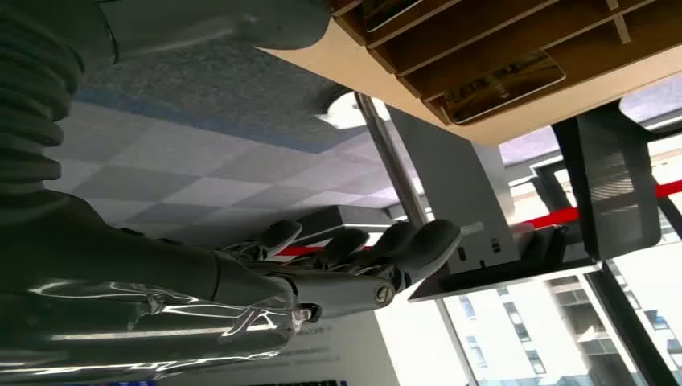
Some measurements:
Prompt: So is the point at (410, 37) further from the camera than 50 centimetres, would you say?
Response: no

